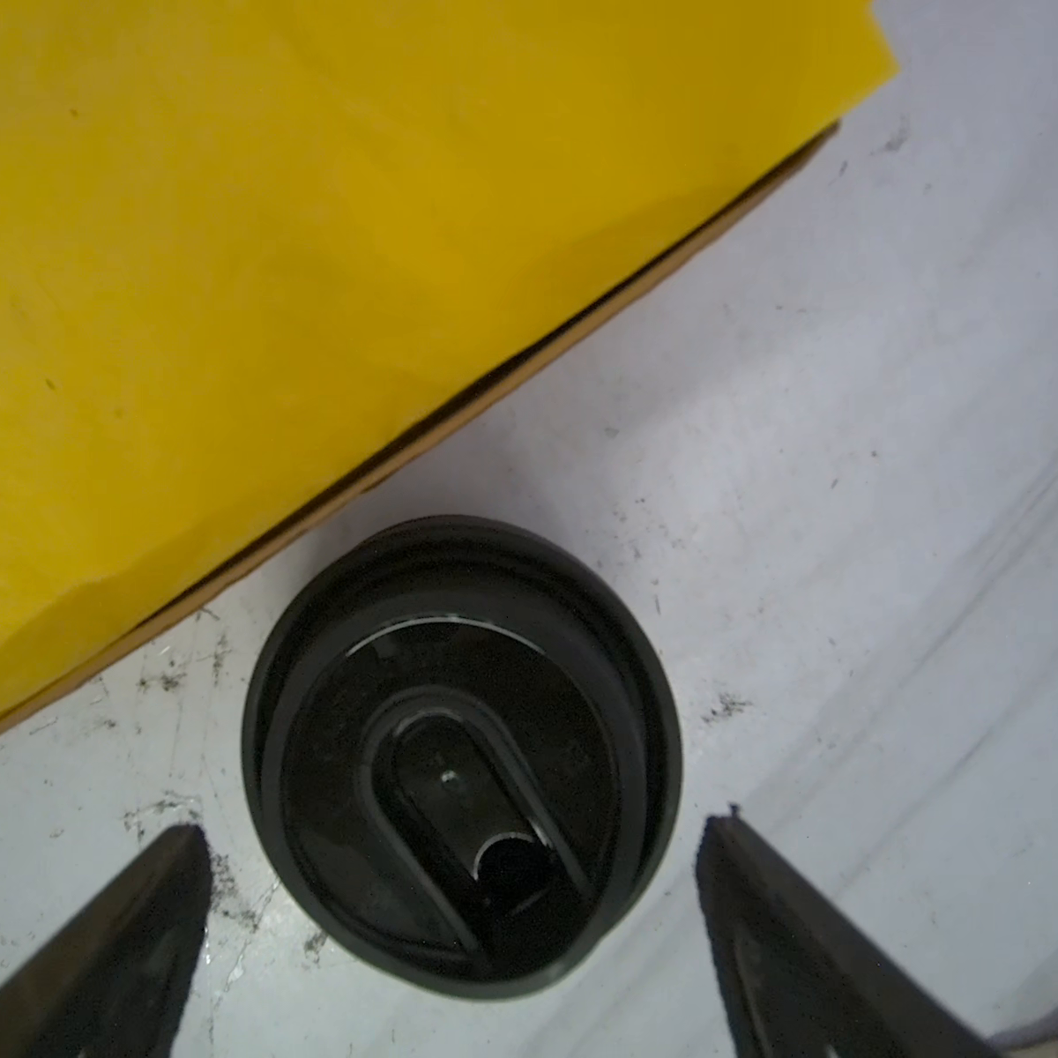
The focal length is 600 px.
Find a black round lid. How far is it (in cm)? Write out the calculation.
Pixel: (462, 762)
Edge pixels: (301, 593), (622, 914)
Apparent span = sqrt((622 - 301)^2 + (914 - 593)^2) = 454 px
Physical span ≈ 8.3 cm
Distance = focal length * physical span / apparent span = 600 * 8.3 / 454 = 11.0 cm
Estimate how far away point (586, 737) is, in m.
0.108
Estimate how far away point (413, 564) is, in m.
0.115
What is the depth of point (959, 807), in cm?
17.8
